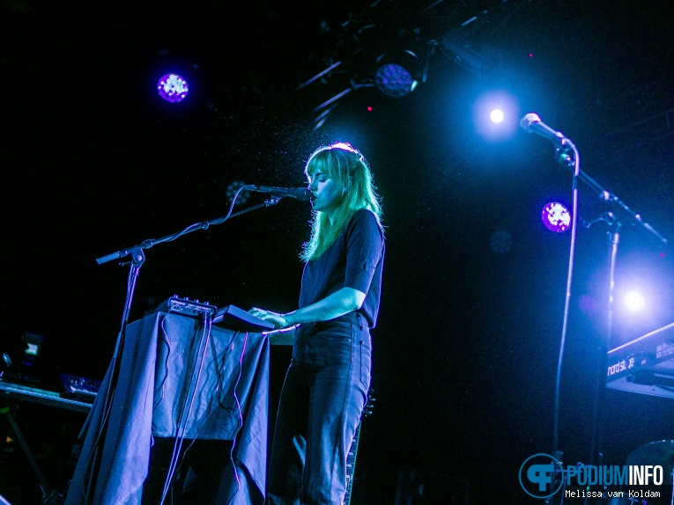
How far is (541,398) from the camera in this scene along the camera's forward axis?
23.2 ft

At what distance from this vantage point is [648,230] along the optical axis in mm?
3516

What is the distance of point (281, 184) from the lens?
681 cm

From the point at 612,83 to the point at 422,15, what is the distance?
2353mm

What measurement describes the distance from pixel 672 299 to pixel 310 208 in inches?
172

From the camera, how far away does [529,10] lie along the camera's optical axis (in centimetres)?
541

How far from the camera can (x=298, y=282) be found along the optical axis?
23.7 ft

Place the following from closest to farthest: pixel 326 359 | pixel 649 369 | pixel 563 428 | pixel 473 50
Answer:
1. pixel 326 359
2. pixel 649 369
3. pixel 473 50
4. pixel 563 428

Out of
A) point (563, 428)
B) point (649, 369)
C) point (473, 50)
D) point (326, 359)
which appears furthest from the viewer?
point (563, 428)

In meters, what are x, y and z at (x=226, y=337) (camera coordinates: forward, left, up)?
(2.41, 0.47, -0.36)

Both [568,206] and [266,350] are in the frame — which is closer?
[266,350]

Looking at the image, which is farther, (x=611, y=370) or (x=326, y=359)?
(x=611, y=370)

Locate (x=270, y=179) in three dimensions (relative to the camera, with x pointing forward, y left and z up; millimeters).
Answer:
(6824, 814, 894)

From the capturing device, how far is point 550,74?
20.2 ft

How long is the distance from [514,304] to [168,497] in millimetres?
6120

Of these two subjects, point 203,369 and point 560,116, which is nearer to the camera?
point 203,369

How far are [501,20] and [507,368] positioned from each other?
4.26 m

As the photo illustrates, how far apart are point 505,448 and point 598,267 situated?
8.60 ft

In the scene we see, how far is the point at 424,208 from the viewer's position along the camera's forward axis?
7.60 m

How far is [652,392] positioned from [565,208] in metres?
4.19

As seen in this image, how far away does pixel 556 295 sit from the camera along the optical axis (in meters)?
7.52

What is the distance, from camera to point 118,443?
2.04 meters

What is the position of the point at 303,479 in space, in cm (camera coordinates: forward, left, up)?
(214, 13, -87)
